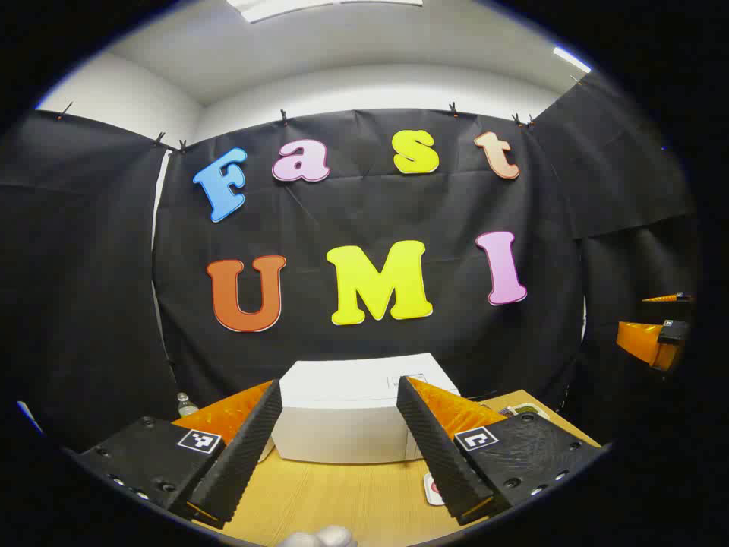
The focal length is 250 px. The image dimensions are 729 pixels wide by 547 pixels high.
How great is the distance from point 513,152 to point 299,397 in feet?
4.07

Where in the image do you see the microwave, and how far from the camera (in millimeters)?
(348, 415), 379 millimeters

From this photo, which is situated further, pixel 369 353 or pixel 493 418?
pixel 369 353

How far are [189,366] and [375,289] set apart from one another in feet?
2.58

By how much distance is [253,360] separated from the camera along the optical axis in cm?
72.2

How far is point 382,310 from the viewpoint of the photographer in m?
0.78

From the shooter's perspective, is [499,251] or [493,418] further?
[499,251]

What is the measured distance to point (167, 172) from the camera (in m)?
0.72

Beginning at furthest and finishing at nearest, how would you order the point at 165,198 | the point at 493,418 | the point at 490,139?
the point at 490,139 → the point at 165,198 → the point at 493,418

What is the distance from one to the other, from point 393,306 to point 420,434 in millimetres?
688

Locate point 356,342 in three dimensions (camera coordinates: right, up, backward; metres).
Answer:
(-0.023, -0.256, -0.767)

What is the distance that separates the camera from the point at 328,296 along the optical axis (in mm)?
773

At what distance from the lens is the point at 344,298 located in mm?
773

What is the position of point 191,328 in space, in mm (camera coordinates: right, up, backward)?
(-619, -226, -694)

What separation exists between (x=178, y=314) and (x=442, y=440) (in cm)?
94.8

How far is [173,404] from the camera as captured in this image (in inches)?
23.47

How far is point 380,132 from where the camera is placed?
0.83 metres

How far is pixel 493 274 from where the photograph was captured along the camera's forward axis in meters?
0.76
